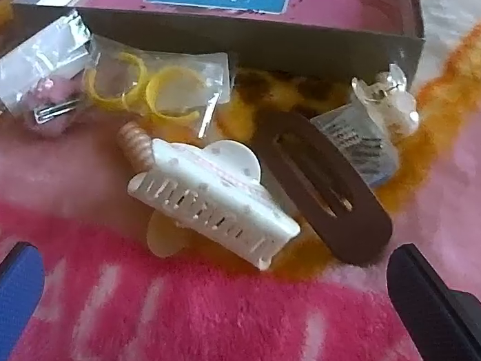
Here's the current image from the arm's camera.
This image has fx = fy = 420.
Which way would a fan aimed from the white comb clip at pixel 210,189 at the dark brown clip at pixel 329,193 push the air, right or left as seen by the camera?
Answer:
right
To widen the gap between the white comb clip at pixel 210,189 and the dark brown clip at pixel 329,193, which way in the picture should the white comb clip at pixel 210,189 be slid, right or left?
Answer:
left
